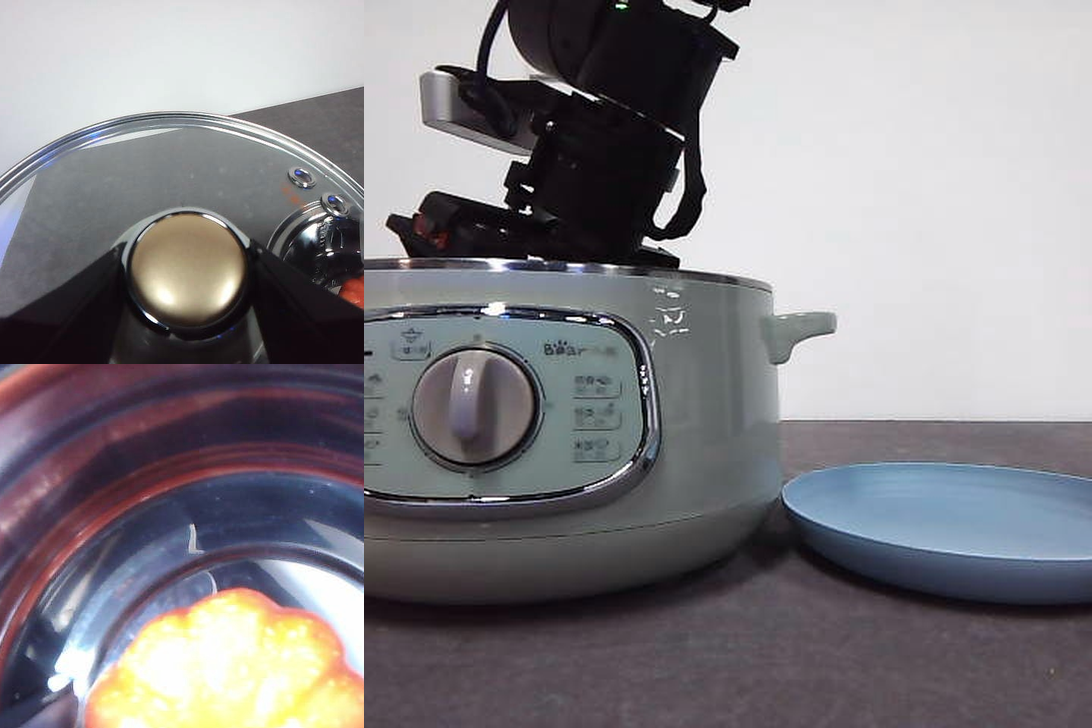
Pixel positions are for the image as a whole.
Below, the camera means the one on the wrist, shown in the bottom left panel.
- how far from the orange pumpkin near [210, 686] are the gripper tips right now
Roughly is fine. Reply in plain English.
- I estimate 0.03 metres.
